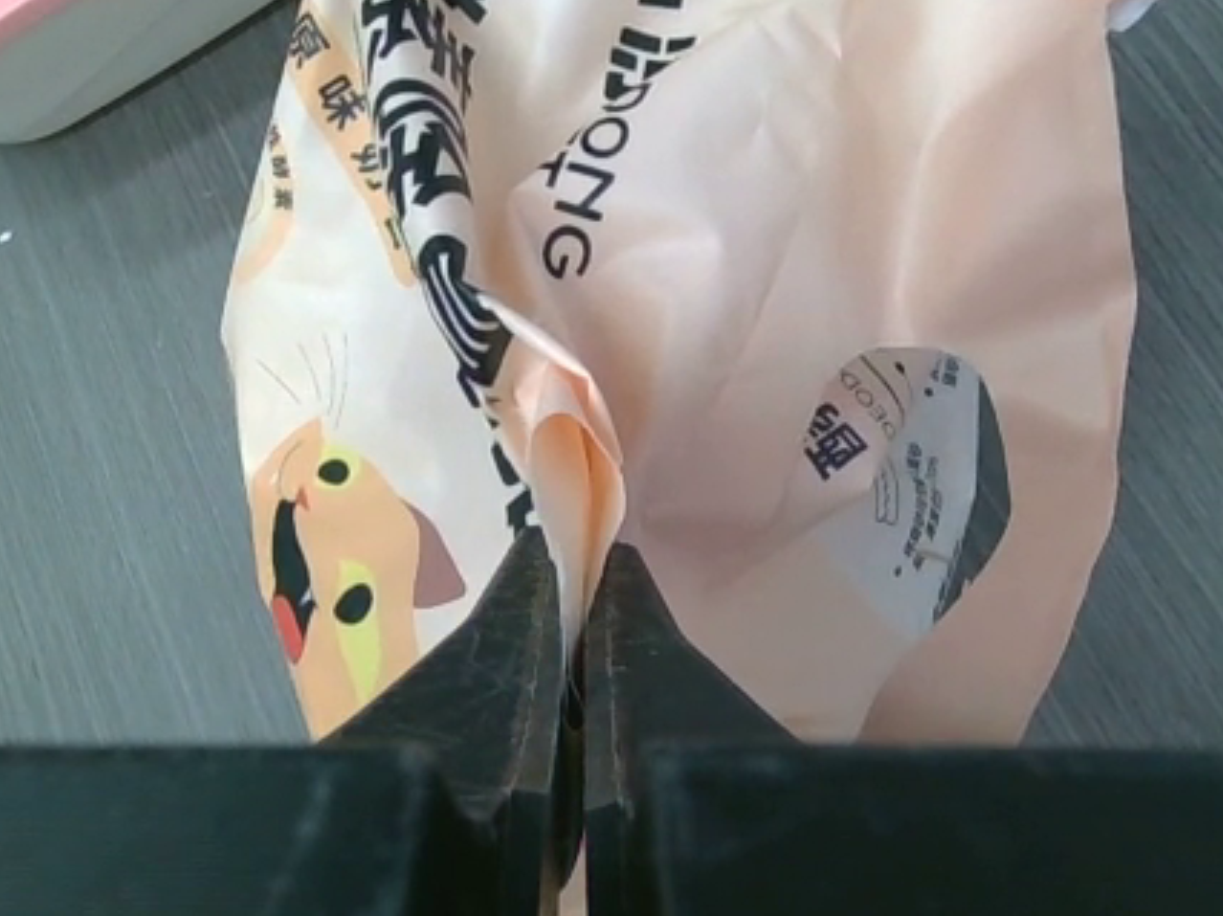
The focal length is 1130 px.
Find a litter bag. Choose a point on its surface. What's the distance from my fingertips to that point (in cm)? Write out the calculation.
Where the fingertips would meet: at (577, 563), depth ~ 14.9 cm
Litter bag: at (681, 185), depth ~ 15.0 cm
Forward = object depth - fingertip depth = 15.0 - 14.9 = 0.1 cm
Right of the fingertips ~ 1.4 cm
Down from the fingertips ~ -5.0 cm
Distance = sqrt(forward**2 + right**2 + down**2) = sqrt(0.1**2 + 1.4**2 + (-5.0)**2) = 5.2 cm
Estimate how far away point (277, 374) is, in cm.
18.6
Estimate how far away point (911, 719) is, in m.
0.19
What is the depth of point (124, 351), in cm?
37.9
